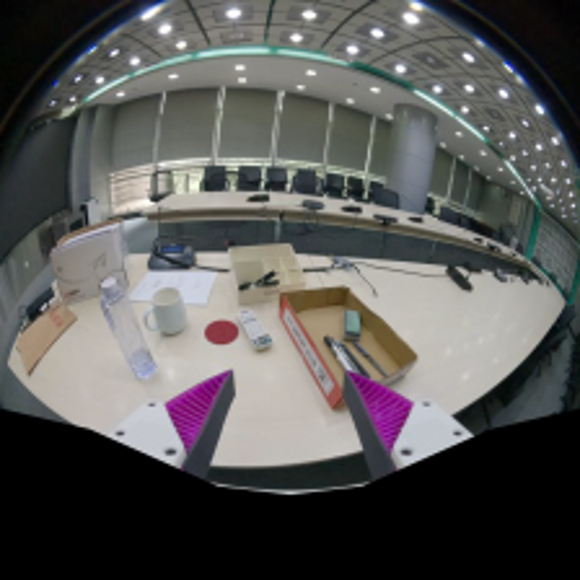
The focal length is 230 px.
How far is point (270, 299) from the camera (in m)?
0.701
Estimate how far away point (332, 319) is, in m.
0.662
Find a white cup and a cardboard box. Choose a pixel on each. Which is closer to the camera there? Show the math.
White cup: pixel (167, 306), depth ≈ 47.5 cm
Cardboard box: pixel (249, 262), depth ≈ 72.2 cm
Comparison: 47.5 < 72.2
Closer to the camera: white cup
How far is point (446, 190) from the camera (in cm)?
636.8
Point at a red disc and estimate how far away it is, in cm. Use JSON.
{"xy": [221, 330], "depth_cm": 57.1}
